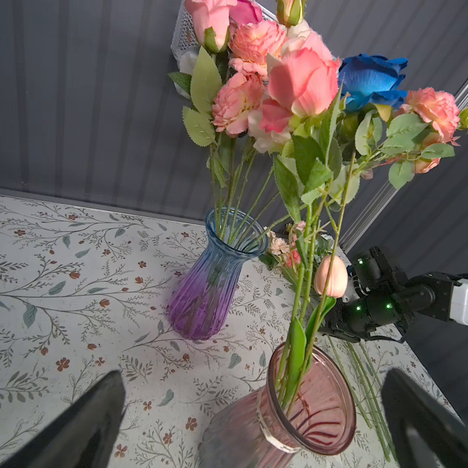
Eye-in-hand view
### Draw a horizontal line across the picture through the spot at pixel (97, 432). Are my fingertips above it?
Yes

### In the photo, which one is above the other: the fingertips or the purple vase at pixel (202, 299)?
The purple vase at pixel (202, 299)

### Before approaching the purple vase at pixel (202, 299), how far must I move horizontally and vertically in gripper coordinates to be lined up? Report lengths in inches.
Left by 3.1 inches, down by 7.4 inches

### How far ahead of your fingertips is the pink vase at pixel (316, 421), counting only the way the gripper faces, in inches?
4.2 inches

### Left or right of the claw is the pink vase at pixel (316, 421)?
Right

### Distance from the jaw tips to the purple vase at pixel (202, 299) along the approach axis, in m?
0.272 metres

